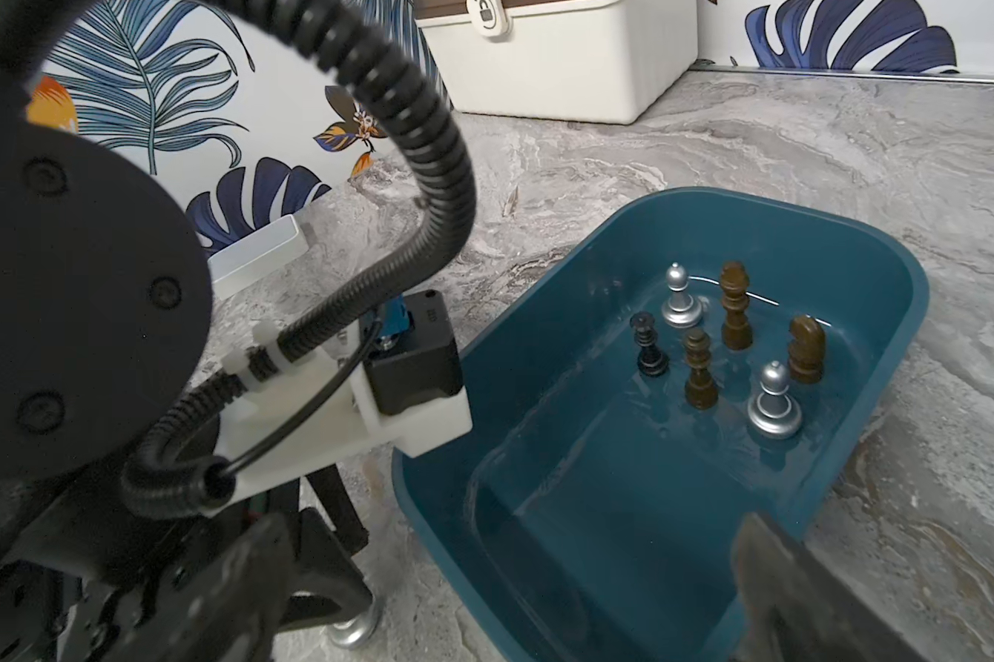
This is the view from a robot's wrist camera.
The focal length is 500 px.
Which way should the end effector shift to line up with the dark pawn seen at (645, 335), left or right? Right, that's it.
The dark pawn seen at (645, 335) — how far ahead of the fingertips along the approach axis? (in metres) 0.17 m.
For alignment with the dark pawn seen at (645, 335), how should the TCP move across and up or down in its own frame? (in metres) Shift 0.07 m to the right and 0.07 m down.
